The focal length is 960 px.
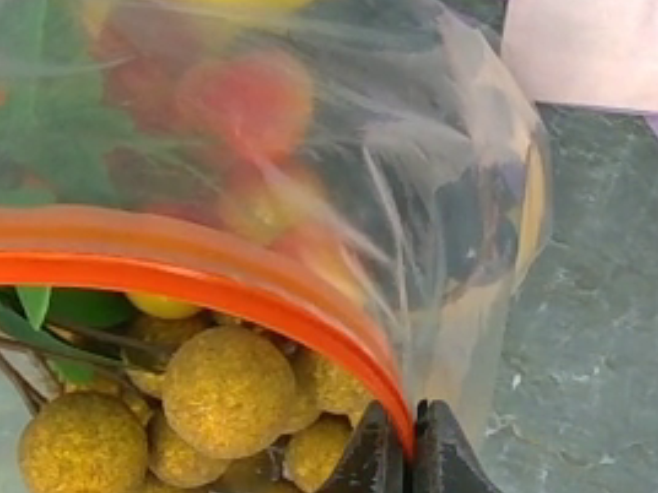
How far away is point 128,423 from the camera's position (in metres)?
0.211

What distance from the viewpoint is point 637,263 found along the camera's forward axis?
0.370m

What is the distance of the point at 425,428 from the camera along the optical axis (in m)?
0.128

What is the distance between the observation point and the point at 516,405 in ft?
1.242

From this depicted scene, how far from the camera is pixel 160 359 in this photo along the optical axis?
0.204 metres

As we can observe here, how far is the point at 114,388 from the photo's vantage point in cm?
21.5

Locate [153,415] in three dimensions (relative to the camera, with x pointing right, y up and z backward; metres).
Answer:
(-0.039, -0.038, -0.216)

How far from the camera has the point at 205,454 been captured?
212mm

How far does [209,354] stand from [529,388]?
215 mm

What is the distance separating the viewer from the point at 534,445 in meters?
0.381

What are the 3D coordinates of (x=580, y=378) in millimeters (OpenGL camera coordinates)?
(102, -54, -377)

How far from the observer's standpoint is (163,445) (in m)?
0.212

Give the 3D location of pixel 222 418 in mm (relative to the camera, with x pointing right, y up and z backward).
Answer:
(-21, -34, -192)
